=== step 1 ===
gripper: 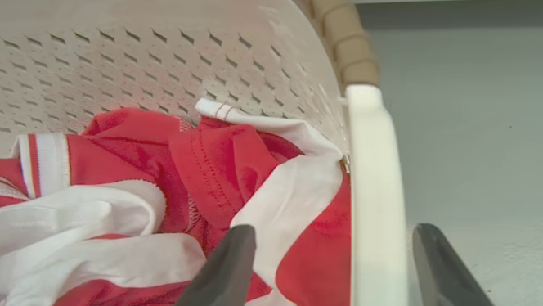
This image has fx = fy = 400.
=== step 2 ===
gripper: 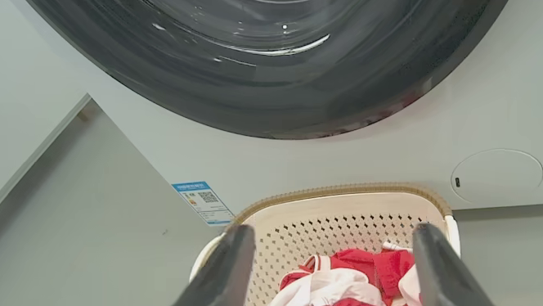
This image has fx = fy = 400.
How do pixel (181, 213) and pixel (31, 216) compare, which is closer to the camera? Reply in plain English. In the comparison between pixel (181, 213) and pixel (31, 216), the closer to the camera is pixel (181, 213).
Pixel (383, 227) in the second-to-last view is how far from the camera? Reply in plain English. The z-distance from the camera to pixel (383, 227) in the second-to-last view is 6.8 centimeters.
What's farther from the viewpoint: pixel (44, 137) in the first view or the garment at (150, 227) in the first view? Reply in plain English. Depth comparison of pixel (44, 137) in the first view and the garment at (150, 227) in the first view: the farther is pixel (44, 137) in the first view.
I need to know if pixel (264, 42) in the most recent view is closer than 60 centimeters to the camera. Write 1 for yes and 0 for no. 1
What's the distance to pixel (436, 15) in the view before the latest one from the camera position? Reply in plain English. Pixel (436, 15) in the view before the latest one has a depth from the camera of 22.7 centimeters.
